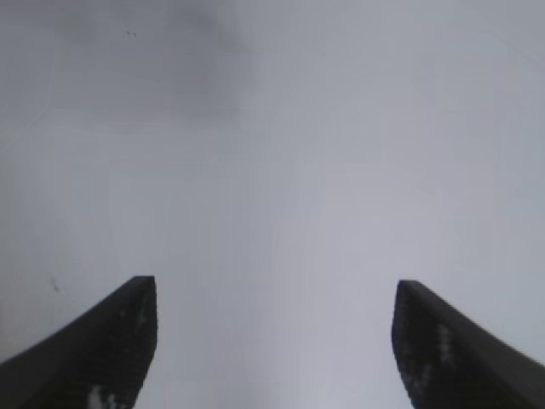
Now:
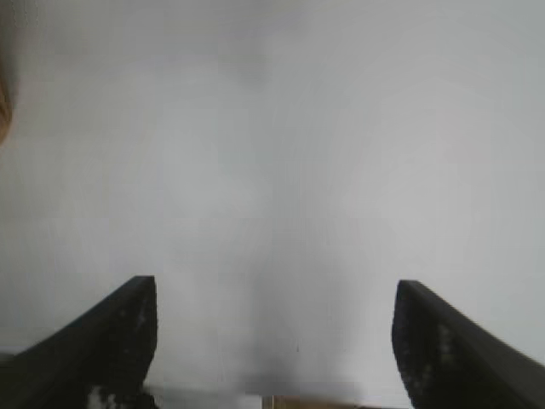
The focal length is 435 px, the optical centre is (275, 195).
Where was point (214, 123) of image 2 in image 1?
out of view
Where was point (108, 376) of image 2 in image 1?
on the gripper
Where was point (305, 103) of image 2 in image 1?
out of view
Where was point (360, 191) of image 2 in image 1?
out of view
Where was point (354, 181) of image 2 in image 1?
out of view
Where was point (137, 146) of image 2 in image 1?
out of view
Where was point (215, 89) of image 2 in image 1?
out of view
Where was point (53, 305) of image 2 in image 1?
out of view
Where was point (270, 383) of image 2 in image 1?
out of view
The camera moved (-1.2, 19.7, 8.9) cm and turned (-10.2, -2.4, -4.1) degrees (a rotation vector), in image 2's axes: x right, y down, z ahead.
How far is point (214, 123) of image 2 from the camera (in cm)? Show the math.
In image 1: out of view, so can't triangulate
Estimated depth ≈ 26.8 cm
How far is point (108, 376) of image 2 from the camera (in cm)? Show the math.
In image 1: it moves with the camera, so can't triangulate
Estimated depth ≈ 9.0 cm
